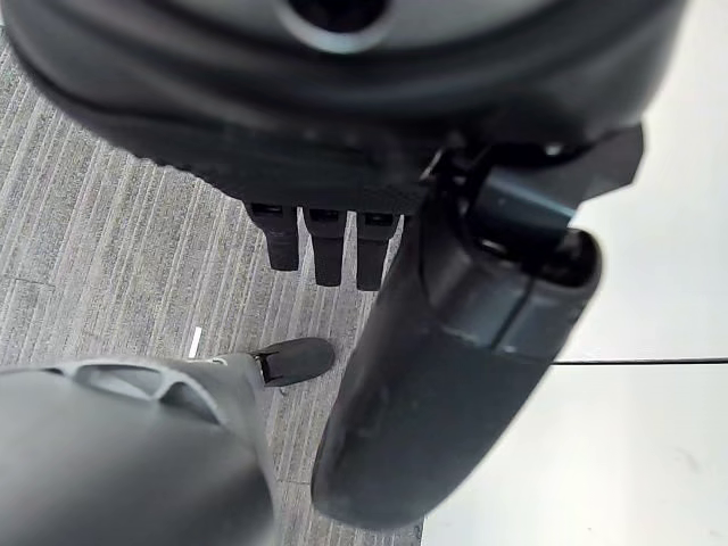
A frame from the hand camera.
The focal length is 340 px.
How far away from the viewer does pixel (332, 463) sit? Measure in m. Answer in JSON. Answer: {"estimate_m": 0.084}
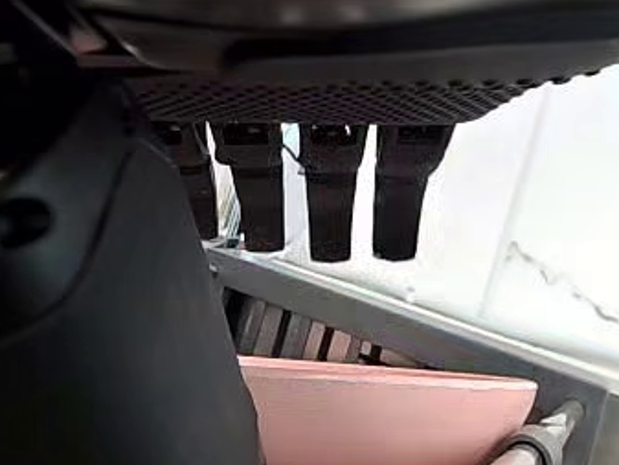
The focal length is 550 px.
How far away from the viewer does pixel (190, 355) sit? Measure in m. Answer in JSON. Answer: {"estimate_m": 0.068}
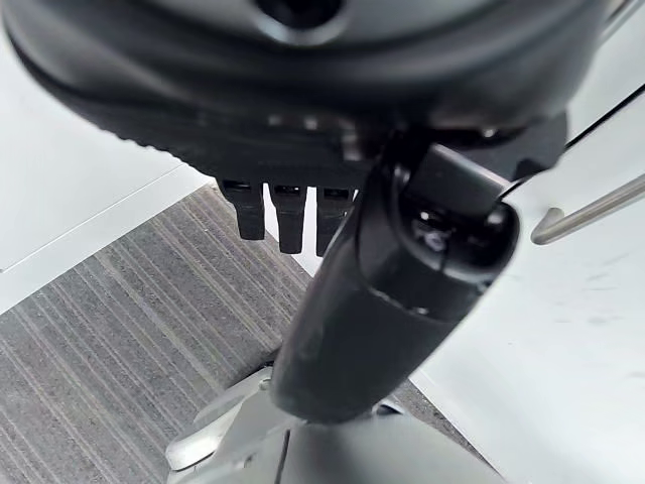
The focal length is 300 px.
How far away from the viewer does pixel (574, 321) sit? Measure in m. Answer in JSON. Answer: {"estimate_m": 0.225}
